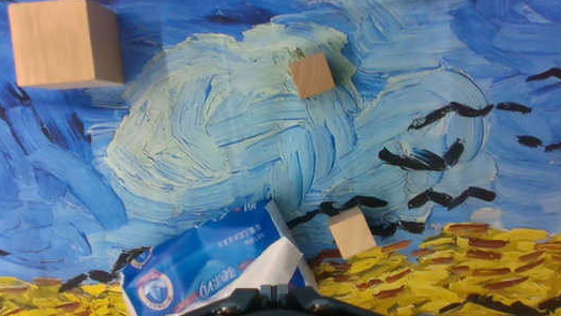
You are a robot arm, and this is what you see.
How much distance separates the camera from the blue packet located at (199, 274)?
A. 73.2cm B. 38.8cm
B
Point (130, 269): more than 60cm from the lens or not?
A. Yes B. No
B
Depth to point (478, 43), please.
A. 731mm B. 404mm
B
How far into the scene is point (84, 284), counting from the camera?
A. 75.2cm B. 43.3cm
B
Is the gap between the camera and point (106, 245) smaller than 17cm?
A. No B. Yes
A
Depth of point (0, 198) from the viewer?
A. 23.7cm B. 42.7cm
B
